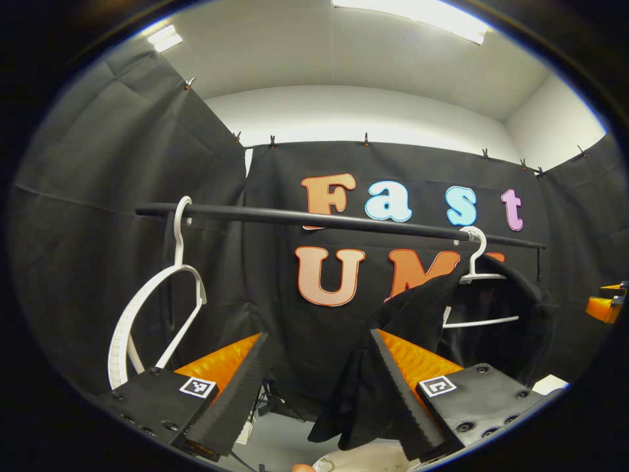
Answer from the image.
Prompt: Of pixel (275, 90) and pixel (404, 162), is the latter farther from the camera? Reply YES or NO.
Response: NO

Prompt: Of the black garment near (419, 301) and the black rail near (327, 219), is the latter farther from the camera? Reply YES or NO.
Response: NO

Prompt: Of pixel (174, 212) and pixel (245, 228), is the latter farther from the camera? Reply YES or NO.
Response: YES

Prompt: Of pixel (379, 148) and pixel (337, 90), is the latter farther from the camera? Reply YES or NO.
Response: YES

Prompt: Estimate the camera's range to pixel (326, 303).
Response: 89.8 centimetres

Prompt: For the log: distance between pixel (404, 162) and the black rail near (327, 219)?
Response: 101.1 centimetres

